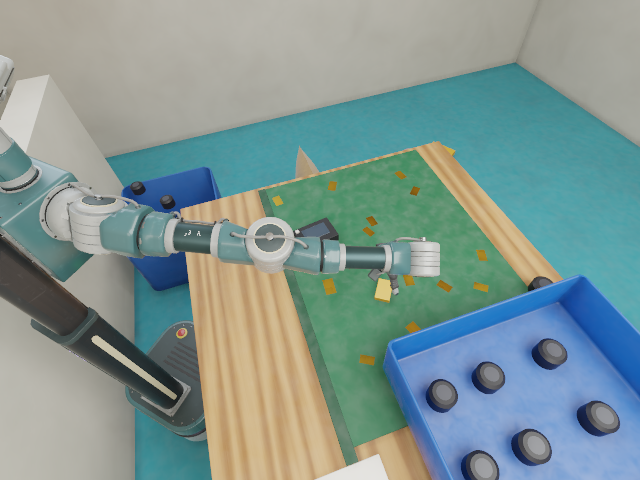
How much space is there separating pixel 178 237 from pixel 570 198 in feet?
8.08

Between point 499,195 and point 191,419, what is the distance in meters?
2.15

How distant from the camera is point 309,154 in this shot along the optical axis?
267.8 centimetres

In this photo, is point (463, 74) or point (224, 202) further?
point (463, 74)

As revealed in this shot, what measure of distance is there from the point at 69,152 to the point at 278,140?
56.89 inches

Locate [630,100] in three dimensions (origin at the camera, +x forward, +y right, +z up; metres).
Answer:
(2.510, 2.189, 0.983)

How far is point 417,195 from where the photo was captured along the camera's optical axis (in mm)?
1327

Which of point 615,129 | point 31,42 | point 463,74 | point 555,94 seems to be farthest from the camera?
point 463,74

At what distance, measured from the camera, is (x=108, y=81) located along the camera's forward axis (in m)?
2.40

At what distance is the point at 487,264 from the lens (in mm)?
1125

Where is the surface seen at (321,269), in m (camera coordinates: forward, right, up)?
(0.715, 0.003, -0.059)

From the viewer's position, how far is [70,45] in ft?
7.16

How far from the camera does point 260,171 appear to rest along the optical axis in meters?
2.59

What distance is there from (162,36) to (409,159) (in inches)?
74.73

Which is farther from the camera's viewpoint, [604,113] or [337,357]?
[604,113]

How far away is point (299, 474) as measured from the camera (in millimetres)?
812

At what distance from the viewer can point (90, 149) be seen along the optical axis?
1.98 m

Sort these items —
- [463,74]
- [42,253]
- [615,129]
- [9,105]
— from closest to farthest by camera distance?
[42,253] < [9,105] < [615,129] < [463,74]

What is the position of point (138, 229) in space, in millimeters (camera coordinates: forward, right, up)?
(679, -346, 20)

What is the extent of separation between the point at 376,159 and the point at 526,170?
5.066 feet

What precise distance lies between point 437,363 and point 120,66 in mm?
2609

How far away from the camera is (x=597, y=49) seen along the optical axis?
103.36 inches
